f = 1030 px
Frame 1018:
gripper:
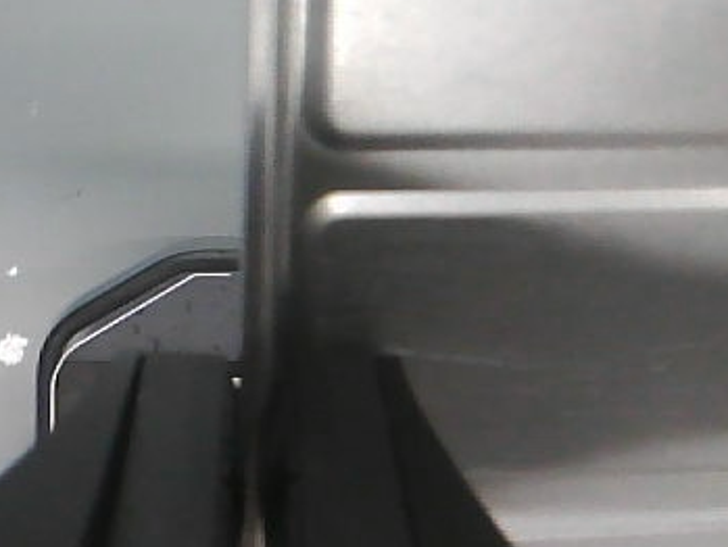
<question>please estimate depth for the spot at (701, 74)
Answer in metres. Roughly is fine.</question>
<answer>0.14 m.</answer>
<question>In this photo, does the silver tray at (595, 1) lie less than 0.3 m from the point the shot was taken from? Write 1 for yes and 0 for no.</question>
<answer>1</answer>
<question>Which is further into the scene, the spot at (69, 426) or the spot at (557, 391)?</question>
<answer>The spot at (557, 391).</answer>
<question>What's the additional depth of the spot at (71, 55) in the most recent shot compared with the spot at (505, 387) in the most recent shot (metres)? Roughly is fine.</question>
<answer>0.75 m.</answer>
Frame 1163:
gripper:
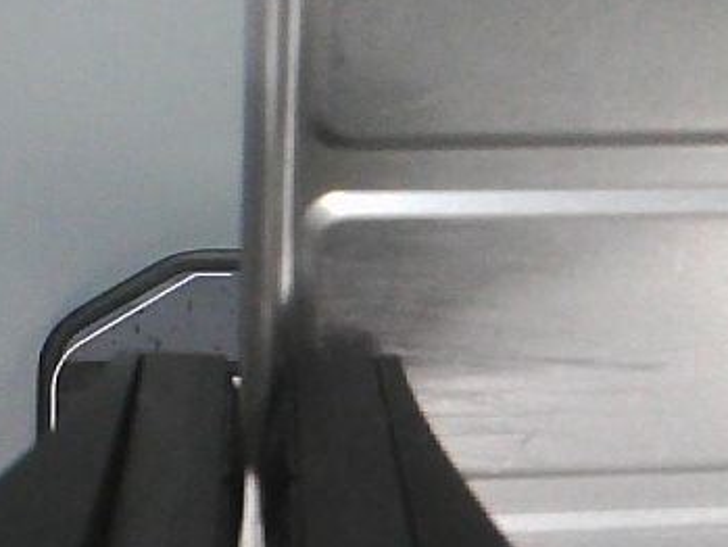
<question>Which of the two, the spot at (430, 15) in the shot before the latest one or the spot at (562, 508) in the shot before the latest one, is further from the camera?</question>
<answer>The spot at (562, 508) in the shot before the latest one.</answer>
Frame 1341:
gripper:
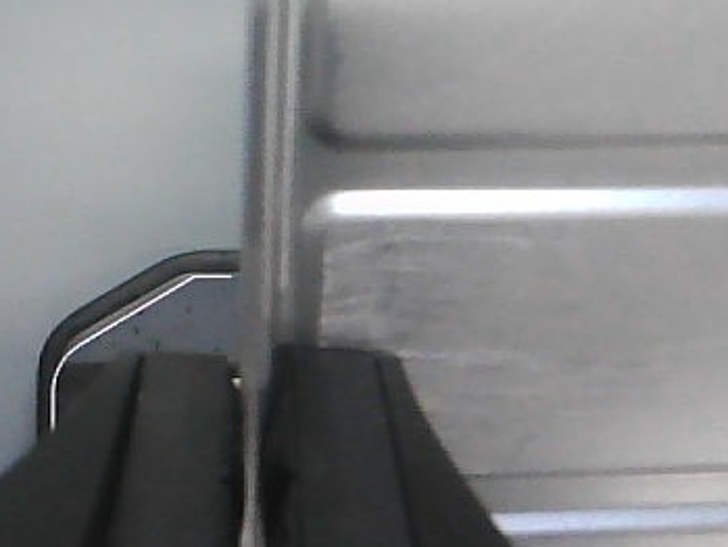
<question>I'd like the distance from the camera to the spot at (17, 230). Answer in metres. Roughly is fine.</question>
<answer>0.90 m.</answer>
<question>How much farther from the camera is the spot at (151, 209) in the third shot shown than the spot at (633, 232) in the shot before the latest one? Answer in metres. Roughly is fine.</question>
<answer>0.82 m.</answer>
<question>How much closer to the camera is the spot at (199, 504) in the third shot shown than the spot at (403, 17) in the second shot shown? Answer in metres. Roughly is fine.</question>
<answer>0.04 m.</answer>
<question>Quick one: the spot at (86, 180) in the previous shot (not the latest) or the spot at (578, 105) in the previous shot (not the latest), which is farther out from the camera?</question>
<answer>The spot at (86, 180) in the previous shot (not the latest).</answer>
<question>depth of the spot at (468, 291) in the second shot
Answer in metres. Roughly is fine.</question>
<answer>0.14 m.</answer>
